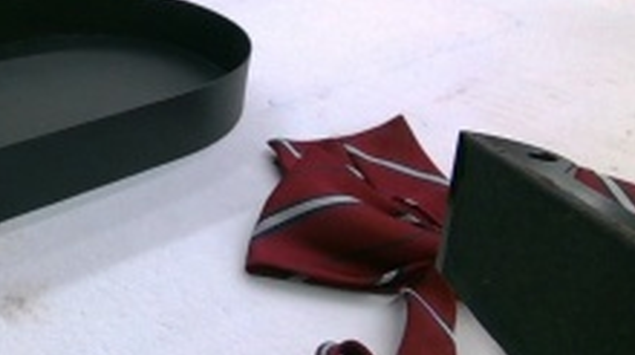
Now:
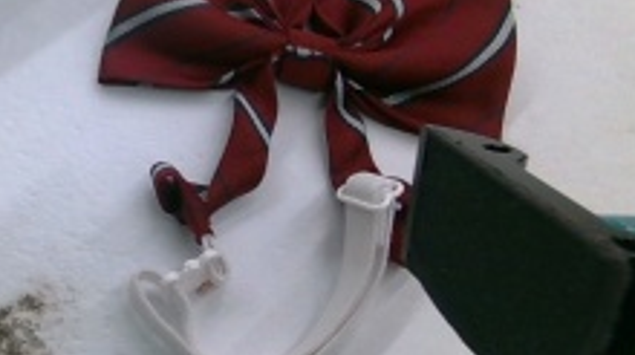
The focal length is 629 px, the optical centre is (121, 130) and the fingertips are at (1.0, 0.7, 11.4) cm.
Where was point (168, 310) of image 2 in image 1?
out of view
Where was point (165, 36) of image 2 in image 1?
[319, 230]
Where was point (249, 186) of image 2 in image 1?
out of view
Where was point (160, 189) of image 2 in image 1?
out of view
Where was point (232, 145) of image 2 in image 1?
[411, 338]
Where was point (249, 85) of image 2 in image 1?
[417, 285]
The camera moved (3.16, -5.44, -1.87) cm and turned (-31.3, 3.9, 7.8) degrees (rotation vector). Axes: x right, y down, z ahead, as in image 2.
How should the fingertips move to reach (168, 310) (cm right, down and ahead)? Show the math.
In image 1: out of view, so can't triangulate
Estimated depth ≈ 17.3 cm
Right of the camera = (x - centre x) * depth / focal length = (168 - 121) * 17.3 / 629 = 1.3 cm
Down from the camera = (y - centre y) * depth / focal length = (310 - 130) * 17.3 / 629 = 5.0 cm
Offset = (right, down, depth) - fingertips = (1.3, 5.0, 17.3) - (1.0, 0.7, 11.4) = (0.3, 4.3, 5.9) cm
Is that point where the fingertips would close? no
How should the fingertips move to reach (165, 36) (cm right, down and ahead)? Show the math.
In image 1: (319, 230)
Lens distortion: small
Corrected for the turn = (319, 230) rotated by (31.3, -3.9, -7.8) degrees = (273, -153)
Shift in y = -153 - 36 = -189 px
Pixels from centre = -153 - 130 = -283 px
Depth = (focal length * move down - pixels from centre * move ahead) / shift = (629 * (-5.44) - (-283) * (-1.87)) / (-189) = (-3421.76 - 529.21) / (-189) = -3950.97 / (-189) = 20.9 cm
Right of the camera = (x - centre x) * depth / focal length = (165 - 121) * 20.9 / 629 = 1.5 cm
Down from the camera = (y - centre y) * depth / focal length = (36 - 130) * 20.9 / 629 = -3.1 cm
Offset = (right, down, depth) - fingertips = (1.5, -3.1, 20.9) - (1.0, 0.7, 11.4) = (0.5, -3.8, 9.5) cm
Is that point where the fingertips would close? no
